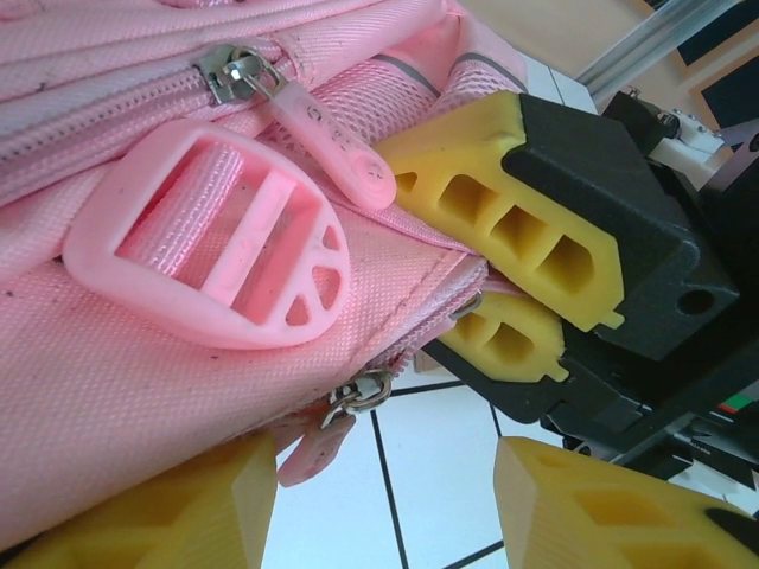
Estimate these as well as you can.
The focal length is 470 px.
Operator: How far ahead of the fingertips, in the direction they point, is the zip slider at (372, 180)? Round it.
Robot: Approx. 2 centimetres.
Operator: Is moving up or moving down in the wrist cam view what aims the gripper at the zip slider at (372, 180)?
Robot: Up.
